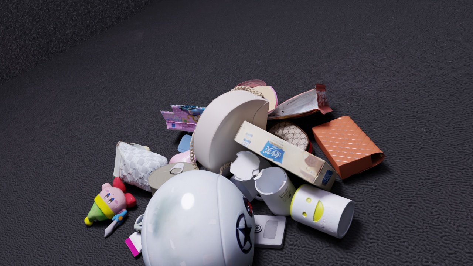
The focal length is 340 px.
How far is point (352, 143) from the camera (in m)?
0.813
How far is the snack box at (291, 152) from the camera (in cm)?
77.3
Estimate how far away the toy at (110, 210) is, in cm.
91.6
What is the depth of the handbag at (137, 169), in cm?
97.2
